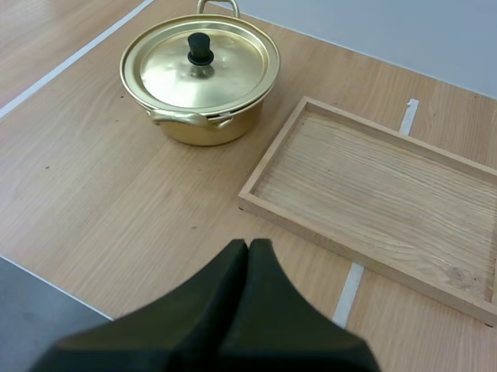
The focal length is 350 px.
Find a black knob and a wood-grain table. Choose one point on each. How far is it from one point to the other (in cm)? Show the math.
Black knob: at (199, 48), depth ≈ 35.8 cm
Wood-grain table: at (99, 184), depth ≈ 36.3 cm
Difference in the image plane ≈ 17.7 cm
Depth difference = 36.3 - 35.8 = 0.5 cm
Distance = √(difference in the image plane² + depth difference²) = √(17.7² + 0.5²) = 17.7 cm
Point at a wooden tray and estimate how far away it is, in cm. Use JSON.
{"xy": [377, 188], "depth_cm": 37.4}
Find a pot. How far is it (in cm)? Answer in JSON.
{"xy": [201, 124], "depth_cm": 33.0}
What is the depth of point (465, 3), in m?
0.410
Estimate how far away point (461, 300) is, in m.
0.300
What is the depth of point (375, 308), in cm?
31.0
